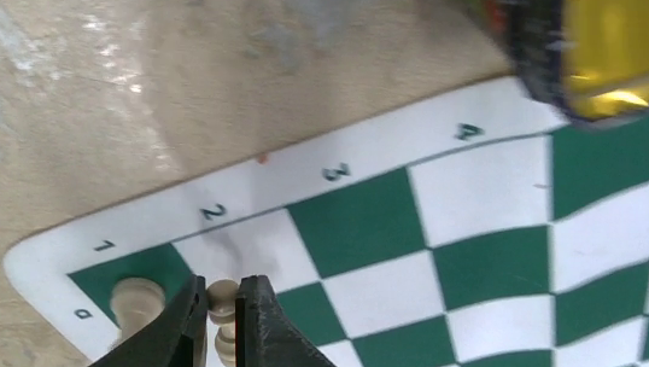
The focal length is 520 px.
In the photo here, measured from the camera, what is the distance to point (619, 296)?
0.20m

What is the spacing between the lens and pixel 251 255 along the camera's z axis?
164 millimetres

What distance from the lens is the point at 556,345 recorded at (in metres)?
0.22

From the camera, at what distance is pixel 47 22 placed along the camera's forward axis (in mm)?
111

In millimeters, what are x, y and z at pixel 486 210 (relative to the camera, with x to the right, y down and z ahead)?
(49, 8, 166)

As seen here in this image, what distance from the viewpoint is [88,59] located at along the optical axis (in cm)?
11.8

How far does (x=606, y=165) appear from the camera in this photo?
0.16 meters

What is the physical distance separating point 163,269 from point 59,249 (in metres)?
0.03

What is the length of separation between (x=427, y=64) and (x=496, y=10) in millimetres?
44

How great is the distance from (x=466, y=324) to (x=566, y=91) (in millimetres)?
141

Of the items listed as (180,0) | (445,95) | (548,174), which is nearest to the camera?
(180,0)

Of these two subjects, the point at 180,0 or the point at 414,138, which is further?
the point at 414,138

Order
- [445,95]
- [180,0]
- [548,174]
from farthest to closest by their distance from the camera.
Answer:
1. [548,174]
2. [445,95]
3. [180,0]

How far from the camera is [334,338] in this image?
0.20m

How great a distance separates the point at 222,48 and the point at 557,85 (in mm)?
74

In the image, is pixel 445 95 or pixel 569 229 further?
pixel 569 229

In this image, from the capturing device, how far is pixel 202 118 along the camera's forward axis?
13.2cm

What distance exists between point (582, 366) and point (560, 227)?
3.61 inches

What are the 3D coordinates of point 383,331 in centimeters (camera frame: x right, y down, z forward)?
(2.1, 5.6, 19.9)

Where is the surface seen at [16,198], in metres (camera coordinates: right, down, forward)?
(-0.088, 0.004, 0.138)

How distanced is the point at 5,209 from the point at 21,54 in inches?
1.98

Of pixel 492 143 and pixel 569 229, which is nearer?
pixel 492 143

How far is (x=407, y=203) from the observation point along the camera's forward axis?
0.524 feet
